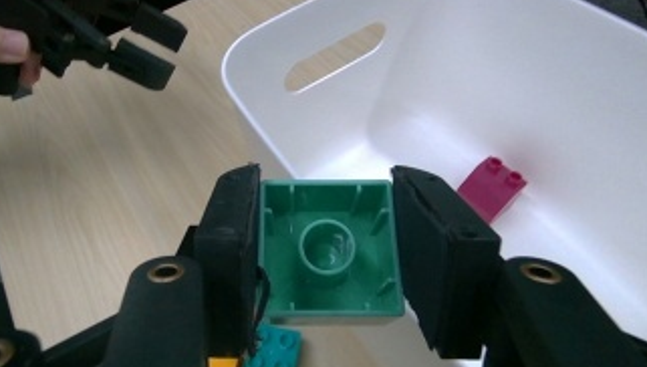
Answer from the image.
Can you tell how far the point at (160, 99) is from the camera, in millimetres? Roughly is fine.

418mm.

Can you tell how far the green brick at (325, 251) is from the camera, in millimetres? Roughly is fine.

103mm.

Can you tell how far the point at (220, 162) is from the camera, in millimetres? Roughly is fine.

372mm.

Can you tell how far the point at (466, 301) is from the camera, in millimetres? Roughly is fine.

77mm.

Can you tell how far the point at (107, 184) is from the camera, in millimetres? Roughly is fine.

364mm.

Can you tell how far the point at (369, 75) is from the camera, in millimetres? Roughly is fine.

326mm.

Roughly how far is the green brick at (325, 251) from the point at (466, 301) in the actual scene, in millimetres? Roughly is fine.

36mm.

